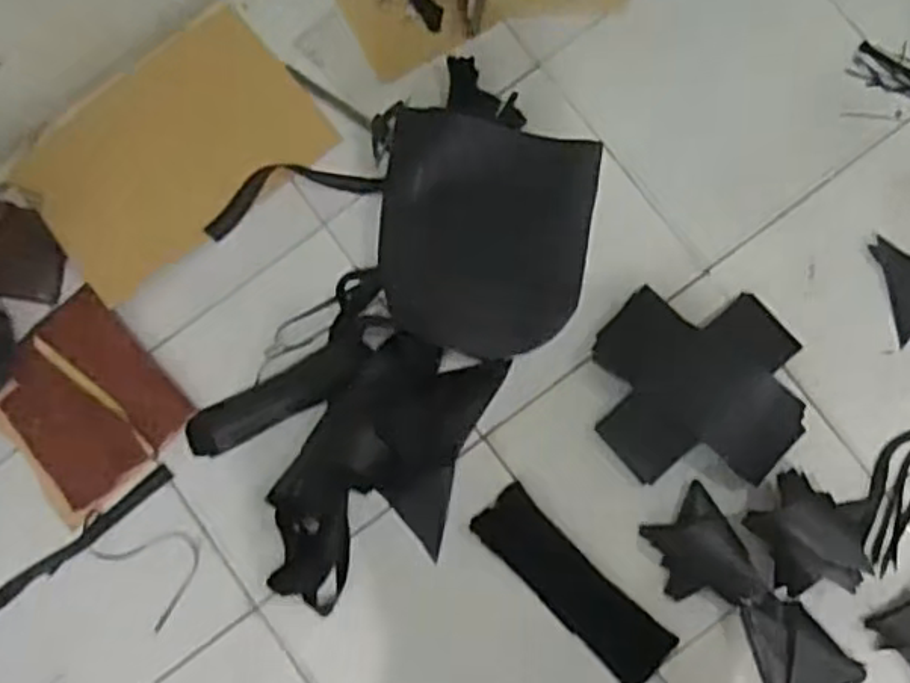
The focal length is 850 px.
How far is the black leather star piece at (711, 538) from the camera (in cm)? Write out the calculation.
Opposite edges: (690, 482), (762, 598)
Physical size ≈ 18.7 cm
Apparent size = sqrt((762 - 690)^2 + (598 - 482)^2) = 137 px
Distance = focal length * physical size / apparent size = 850 * 18.7 / 137 = 116.0 cm
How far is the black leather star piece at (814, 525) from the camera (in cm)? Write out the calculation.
Opposite edges: (753, 508), (854, 592)
Physical size ≈ 17.4 cm
Apparent size = sqrt((854 - 753)^2 + (592 - 508)^2) = 131 px
Distance = focal length * physical size / apparent size = 850 * 17.4 / 131 = 112.9 cm
